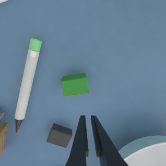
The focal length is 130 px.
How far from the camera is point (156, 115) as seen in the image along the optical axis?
218mm

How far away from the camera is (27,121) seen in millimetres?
207

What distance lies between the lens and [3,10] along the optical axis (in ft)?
0.513

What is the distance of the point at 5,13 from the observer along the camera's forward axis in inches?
6.21

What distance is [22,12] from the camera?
159mm

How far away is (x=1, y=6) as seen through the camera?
0.508 ft

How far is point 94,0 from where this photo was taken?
15.9 centimetres
